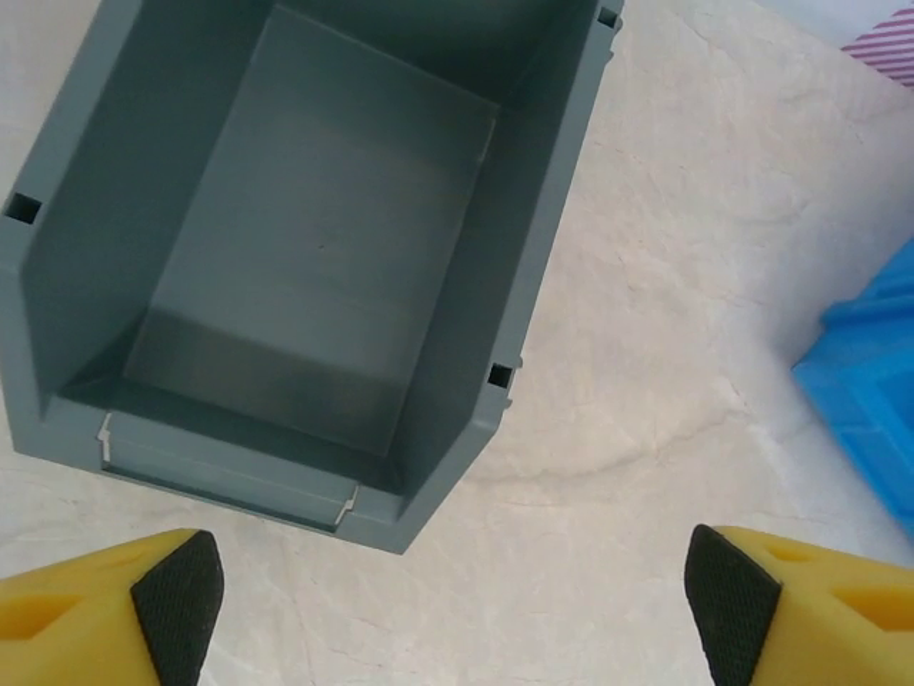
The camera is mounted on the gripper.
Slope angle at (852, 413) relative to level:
77°
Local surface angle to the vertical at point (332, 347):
89°
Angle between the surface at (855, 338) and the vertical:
3°
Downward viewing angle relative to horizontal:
74°
